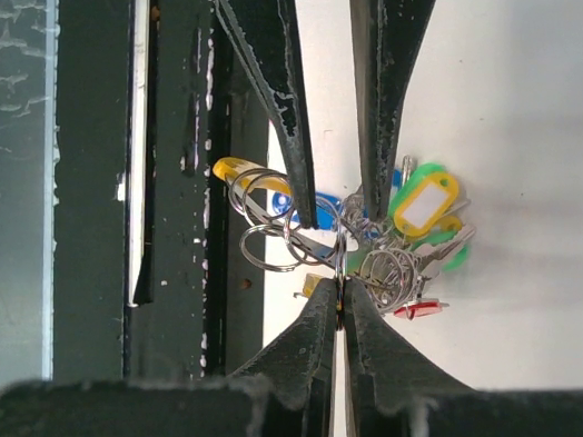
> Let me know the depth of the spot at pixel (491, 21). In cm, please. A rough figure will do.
About 28 centimetres.
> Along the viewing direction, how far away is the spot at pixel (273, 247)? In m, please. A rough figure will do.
About 0.32 metres.
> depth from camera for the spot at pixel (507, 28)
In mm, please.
About 276 millimetres.
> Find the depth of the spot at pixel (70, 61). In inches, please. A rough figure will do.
About 14 inches.
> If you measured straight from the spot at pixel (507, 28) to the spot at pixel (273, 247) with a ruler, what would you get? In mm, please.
About 200 millimetres.
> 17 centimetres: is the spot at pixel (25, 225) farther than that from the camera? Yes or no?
Yes.
